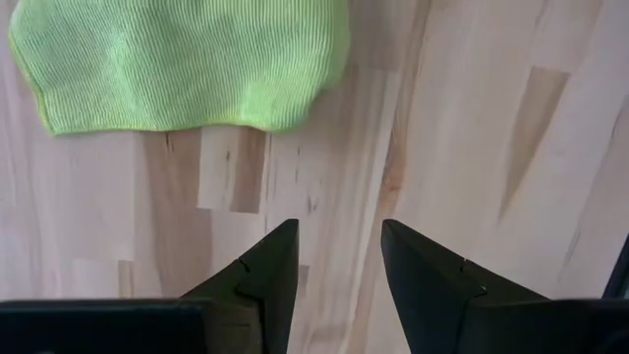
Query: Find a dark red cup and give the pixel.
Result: No dark red cup in view.
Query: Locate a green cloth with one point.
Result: (187, 64)
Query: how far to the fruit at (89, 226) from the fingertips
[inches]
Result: Not found.
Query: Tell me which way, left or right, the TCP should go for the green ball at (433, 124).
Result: No green ball in view.
